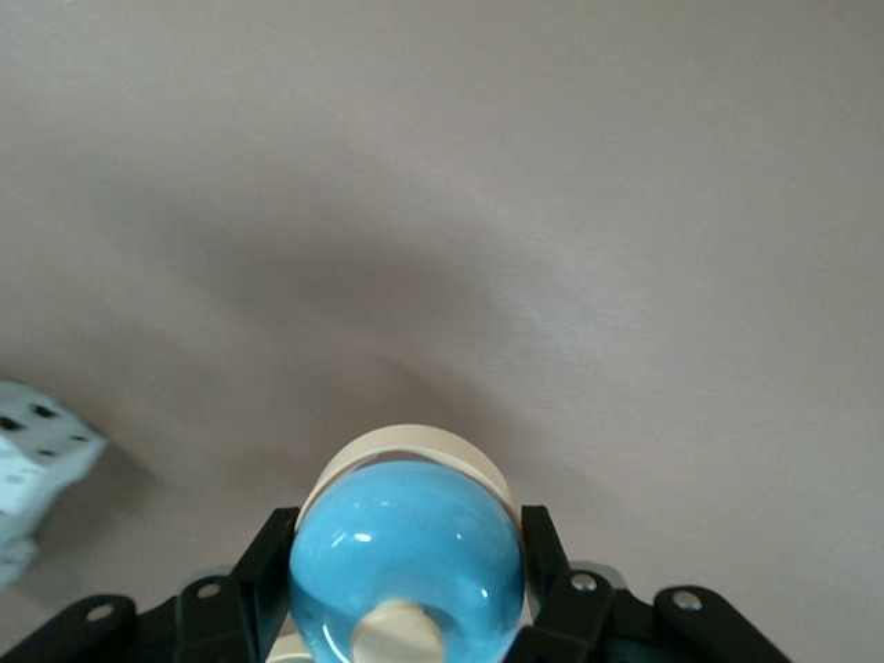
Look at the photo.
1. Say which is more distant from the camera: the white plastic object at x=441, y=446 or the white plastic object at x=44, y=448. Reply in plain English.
The more distant is the white plastic object at x=44, y=448.
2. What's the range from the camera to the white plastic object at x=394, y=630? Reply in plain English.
It's roughly 11.2 cm from the lens.
